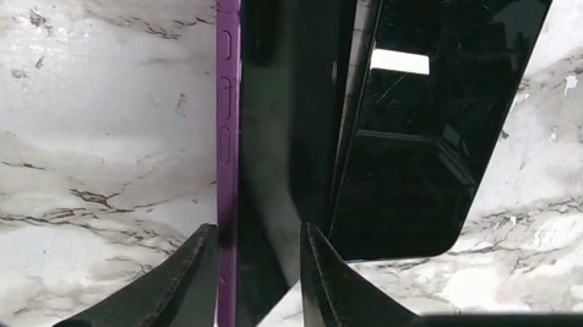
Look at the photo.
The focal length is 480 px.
Q: Before grasping, the arm should get the black phone at (443, 96) into the image centre. Should the camera yaw left or right?
A: right
Q: With the gripper at the image centre, which of its sides is less likely to bump the black phone at (443, 96), right or left?
A: left
